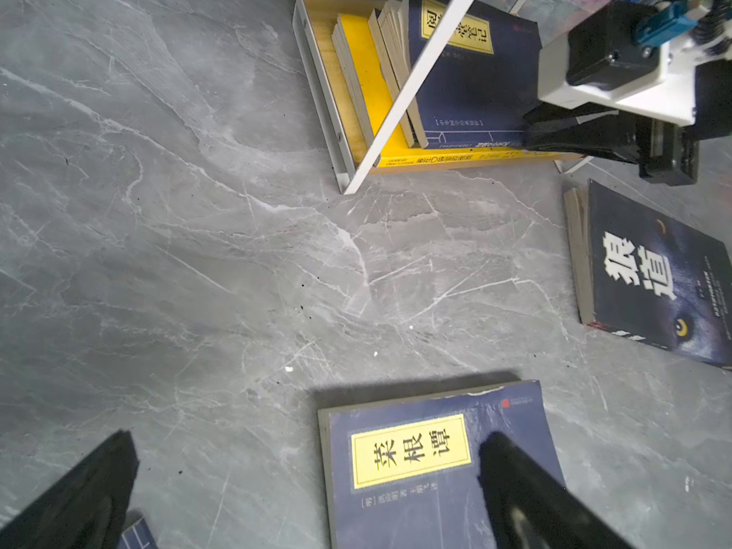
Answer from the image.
<question>Forward distance along the tool axis, fingertips to the navy book seen at x=476, y=97? [centimetres] Just the number.</question>
<answer>25.6</answer>
<question>How far left or right of the fingertips is the navy book seen at x=476, y=97? [centimetres] Just the number. Use signs: + is left.</question>
<answer>-13.6</answer>
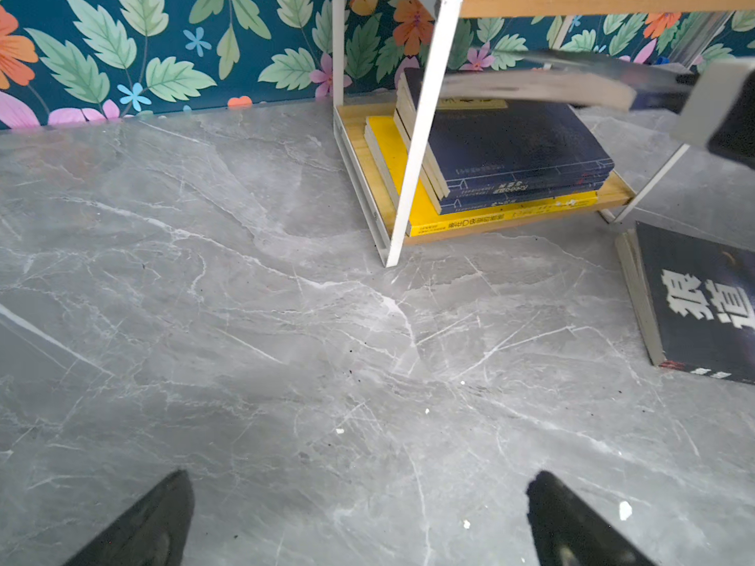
<question>Forward distance along the tool axis, fingertips to the navy book seen at x=500, y=143? [centimetres] Just the number.</question>
<answer>27.9</answer>
<question>How far left or right of the fingertips is the navy book seen at x=500, y=143? [centimetres] Just the number. Count left as positive.</question>
<answer>-12.4</answer>
